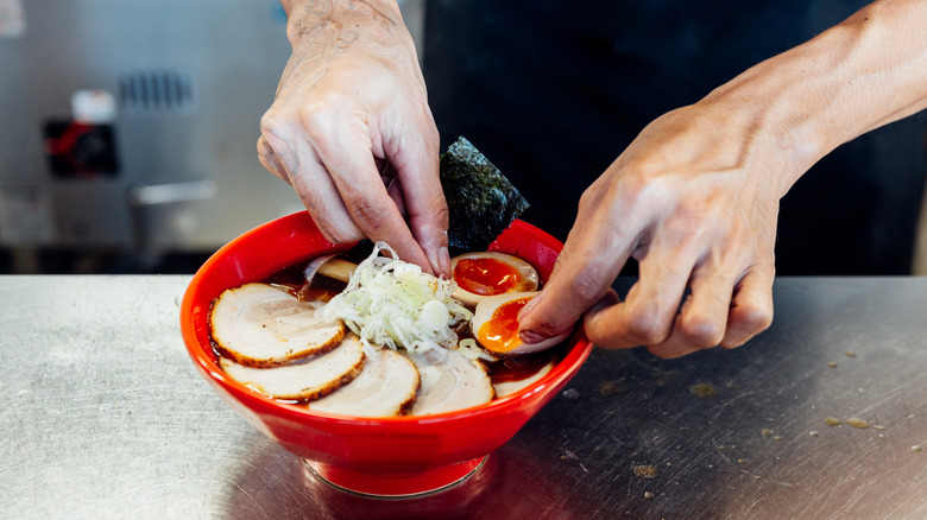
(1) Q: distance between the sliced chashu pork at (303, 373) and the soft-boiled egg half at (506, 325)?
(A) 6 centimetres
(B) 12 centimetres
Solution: (B) 12 centimetres
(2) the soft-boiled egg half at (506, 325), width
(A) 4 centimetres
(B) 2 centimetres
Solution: (A) 4 centimetres
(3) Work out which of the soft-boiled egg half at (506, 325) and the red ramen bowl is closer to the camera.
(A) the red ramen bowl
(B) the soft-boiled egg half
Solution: (A) the red ramen bowl
